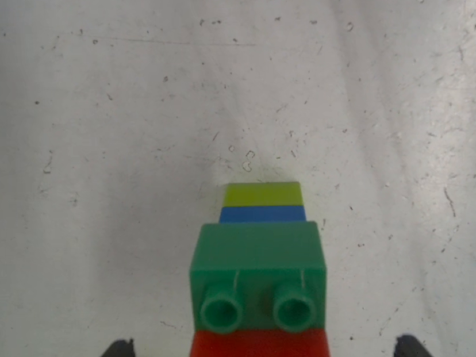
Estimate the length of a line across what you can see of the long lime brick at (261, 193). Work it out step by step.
Actual size ≈ 3.0 cm
Endpoints: (225, 194), (301, 193)
Size in pixels = √((301 − 225)² + (194 − 193)²) = 76 px
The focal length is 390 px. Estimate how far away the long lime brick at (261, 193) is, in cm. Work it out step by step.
Depth = focal length × actual size / size in pixels = 390 × 3.0 / 76 = 15.4 cm
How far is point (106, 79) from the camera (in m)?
0.15
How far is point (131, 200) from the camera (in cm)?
16.3
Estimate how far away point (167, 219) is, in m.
0.17
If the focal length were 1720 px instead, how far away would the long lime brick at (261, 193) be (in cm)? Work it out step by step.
Depth = focal length × actual size / size in pixels = 1720 × 3.0 / 76 = 67.9 cm
